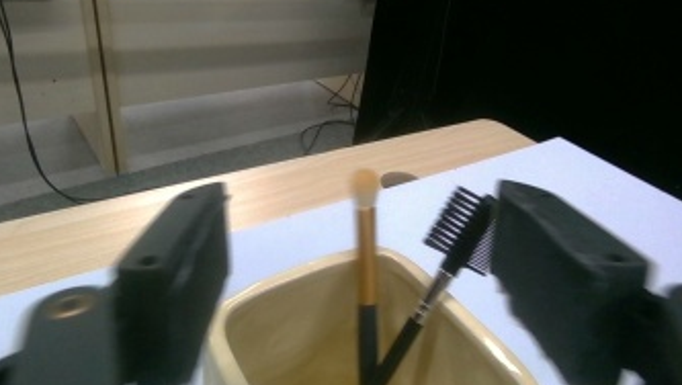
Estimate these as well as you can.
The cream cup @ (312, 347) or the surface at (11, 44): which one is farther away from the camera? surface at (11, 44)
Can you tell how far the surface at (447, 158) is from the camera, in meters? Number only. 0.52
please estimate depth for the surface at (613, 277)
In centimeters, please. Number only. 7
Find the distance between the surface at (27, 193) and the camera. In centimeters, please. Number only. 127
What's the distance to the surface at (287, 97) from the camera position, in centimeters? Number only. 193
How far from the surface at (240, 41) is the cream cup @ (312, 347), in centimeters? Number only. 141
